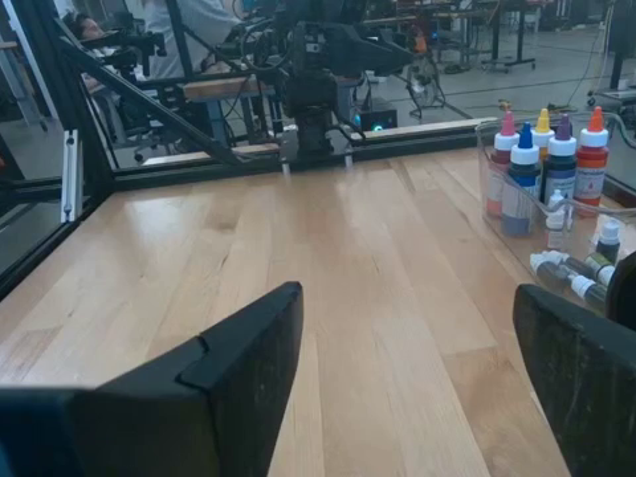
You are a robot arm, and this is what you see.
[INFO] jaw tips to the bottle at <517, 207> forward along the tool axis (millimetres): 334
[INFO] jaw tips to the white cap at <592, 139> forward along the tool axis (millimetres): 359
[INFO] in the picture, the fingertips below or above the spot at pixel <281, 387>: above
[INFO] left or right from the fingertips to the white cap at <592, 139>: right
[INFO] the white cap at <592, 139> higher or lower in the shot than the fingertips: higher
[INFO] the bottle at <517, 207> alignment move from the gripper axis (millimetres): right: 144, down: 71
